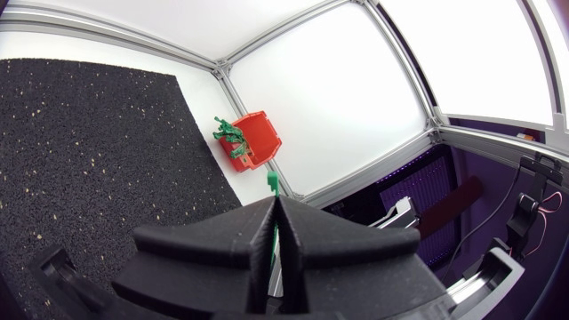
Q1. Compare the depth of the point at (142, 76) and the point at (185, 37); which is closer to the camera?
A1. I'd say the point at (142, 76).

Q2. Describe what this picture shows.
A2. A dark gripper points into a white-walled, metal-framed workspace with a speckled black surface and a red bin with green items in it.

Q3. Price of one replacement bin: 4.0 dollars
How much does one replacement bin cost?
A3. One replacement bin costs 4.0 dollars.

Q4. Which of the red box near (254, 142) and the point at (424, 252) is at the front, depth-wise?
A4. The closer one is the red box near (254, 142).

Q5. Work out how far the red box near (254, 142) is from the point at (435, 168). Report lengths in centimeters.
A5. I'd say 278.2 centimetres.

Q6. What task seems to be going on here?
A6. Putting green items in a red bin.

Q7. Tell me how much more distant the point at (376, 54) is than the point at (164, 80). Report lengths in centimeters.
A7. My estimate is 29.1 centimetres.

